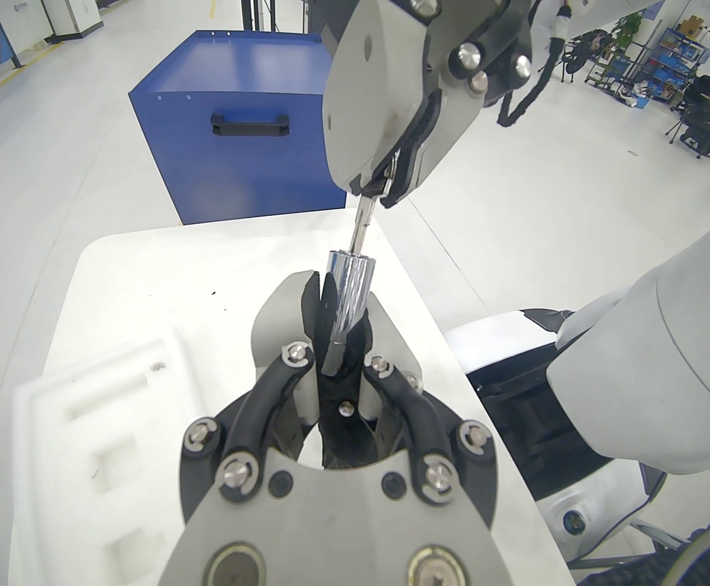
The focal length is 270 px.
[request] What's the distance from my viewpoint to pixel (615, 348)?
(A) 46.9 cm
(B) 74.2 cm
(C) 29.7 cm
[reply] C
[request] What's the distance from my viewpoint to pixel (503, 146)?
(A) 127.0 cm
(B) 64.0 cm
(C) 501.1 cm
(D) 252.3 cm
[reply] D
[request] What's the distance from my viewpoint to pixel (216, 459)?
(A) 6.5 cm
(B) 9.3 cm
[reply] A
